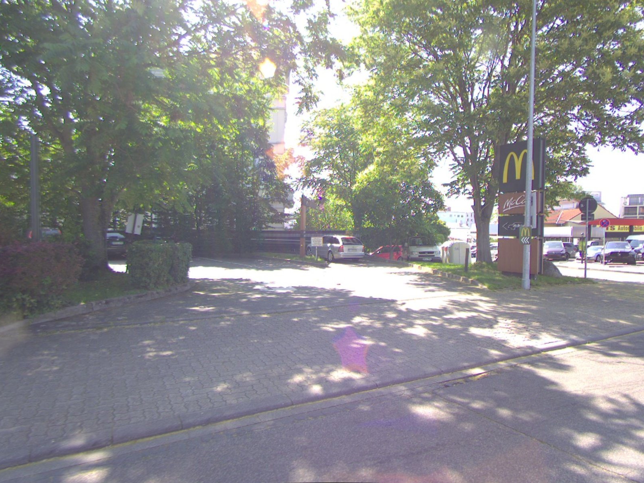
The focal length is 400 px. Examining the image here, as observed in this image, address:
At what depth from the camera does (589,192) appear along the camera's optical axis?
16797 mm

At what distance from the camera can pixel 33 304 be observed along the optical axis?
6136 mm

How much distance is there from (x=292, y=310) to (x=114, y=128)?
446 centimetres

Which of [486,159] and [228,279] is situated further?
[486,159]

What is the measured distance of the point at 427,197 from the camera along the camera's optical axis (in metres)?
24.8

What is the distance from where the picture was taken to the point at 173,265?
981 centimetres

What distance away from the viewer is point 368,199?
21.7 meters

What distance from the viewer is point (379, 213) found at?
77.2 ft

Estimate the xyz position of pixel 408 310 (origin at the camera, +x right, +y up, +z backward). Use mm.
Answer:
(1721, -1311, -7828)

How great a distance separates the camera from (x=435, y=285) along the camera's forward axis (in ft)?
36.4

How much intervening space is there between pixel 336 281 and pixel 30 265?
756cm

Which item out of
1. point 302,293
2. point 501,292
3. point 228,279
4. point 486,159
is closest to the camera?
point 302,293

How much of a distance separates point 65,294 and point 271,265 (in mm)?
10250

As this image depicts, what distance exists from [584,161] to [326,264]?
11408 millimetres

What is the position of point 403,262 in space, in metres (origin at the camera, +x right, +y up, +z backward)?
(3.92, -0.97, -18.96)

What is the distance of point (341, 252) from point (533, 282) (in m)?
9.85

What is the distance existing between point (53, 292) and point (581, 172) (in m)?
15.4

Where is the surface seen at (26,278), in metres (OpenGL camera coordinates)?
(-4.34, -0.52, -5.97)

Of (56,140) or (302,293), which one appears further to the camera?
(56,140)

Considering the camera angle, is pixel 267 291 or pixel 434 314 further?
pixel 267 291

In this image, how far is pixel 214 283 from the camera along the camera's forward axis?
1114cm

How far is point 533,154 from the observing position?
12.4 m

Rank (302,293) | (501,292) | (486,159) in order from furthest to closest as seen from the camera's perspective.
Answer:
1. (486,159)
2. (501,292)
3. (302,293)
